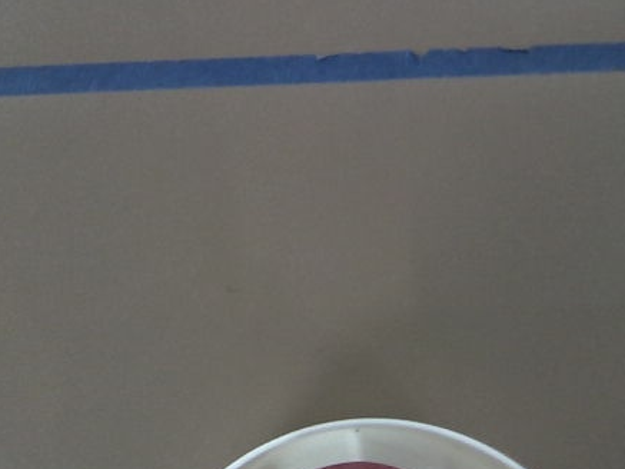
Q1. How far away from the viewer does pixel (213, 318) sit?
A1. 8.5 inches

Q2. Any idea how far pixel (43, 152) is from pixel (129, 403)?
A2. 3.5 inches

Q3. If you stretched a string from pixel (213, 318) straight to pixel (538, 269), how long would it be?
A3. 4.2 inches

